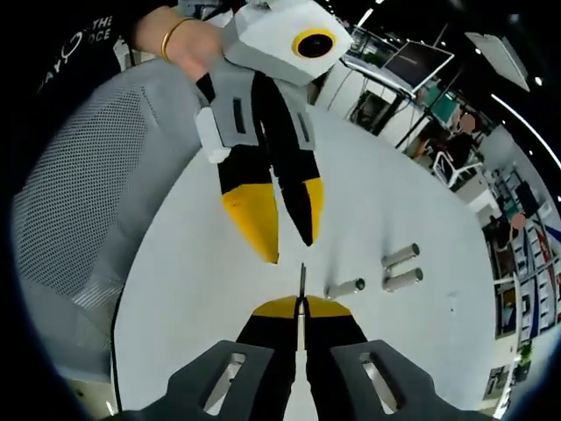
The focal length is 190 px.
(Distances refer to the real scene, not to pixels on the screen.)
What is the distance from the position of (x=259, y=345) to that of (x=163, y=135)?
0.299m

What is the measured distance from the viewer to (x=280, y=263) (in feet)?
0.707

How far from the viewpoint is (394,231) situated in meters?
0.309

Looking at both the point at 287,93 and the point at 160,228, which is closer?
the point at 287,93

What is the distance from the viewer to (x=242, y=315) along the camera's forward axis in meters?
0.172

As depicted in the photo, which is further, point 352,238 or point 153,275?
point 352,238

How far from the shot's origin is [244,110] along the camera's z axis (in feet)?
0.285

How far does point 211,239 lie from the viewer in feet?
0.664

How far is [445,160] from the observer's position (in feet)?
5.122

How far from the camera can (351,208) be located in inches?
11.76

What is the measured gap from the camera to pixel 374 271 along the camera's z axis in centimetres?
25.1

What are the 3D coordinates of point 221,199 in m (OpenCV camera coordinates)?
(-0.092, -0.019, 0.232)

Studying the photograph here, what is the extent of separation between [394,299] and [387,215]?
0.524 ft

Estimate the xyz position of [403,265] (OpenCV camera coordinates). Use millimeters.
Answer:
(197, 90, 275)

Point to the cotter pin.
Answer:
(302, 290)

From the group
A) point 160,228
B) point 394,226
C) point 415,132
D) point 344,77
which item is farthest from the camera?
point 415,132

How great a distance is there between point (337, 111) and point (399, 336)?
2015 mm

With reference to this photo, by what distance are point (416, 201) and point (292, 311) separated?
449 millimetres
